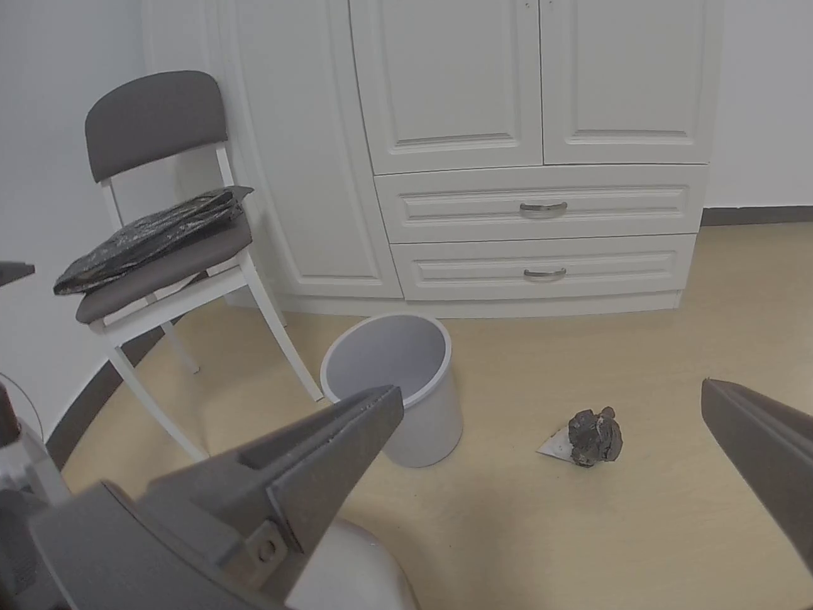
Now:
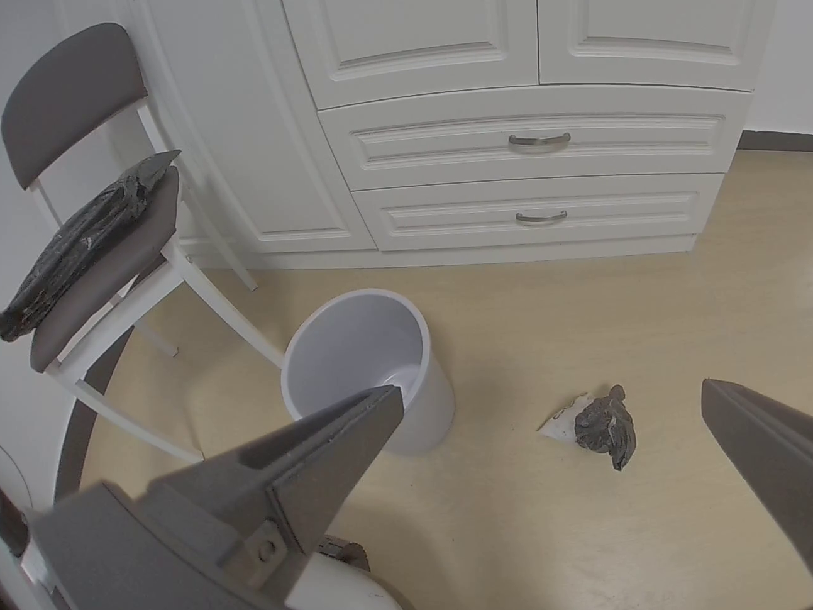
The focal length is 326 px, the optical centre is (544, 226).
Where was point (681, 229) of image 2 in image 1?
[666, 286]
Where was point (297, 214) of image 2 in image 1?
[339, 261]
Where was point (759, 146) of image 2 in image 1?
[743, 221]
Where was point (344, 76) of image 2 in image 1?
[399, 151]
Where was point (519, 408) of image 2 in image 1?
[521, 432]
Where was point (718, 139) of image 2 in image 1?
[686, 205]
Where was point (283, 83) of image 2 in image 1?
[349, 150]
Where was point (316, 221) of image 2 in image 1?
[354, 268]
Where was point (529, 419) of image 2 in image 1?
[529, 442]
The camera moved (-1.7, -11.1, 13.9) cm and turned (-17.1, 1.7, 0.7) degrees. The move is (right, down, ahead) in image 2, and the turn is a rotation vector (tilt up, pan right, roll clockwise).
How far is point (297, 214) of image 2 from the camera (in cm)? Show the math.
Match in image 1: (339, 261)
Lens distortion: too large to triangulate
Depth by eye ~ 65.2 cm
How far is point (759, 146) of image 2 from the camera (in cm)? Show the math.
Match in image 1: (743, 221)
Lens distortion: too large to triangulate
Depth by eye ~ 123.0 cm
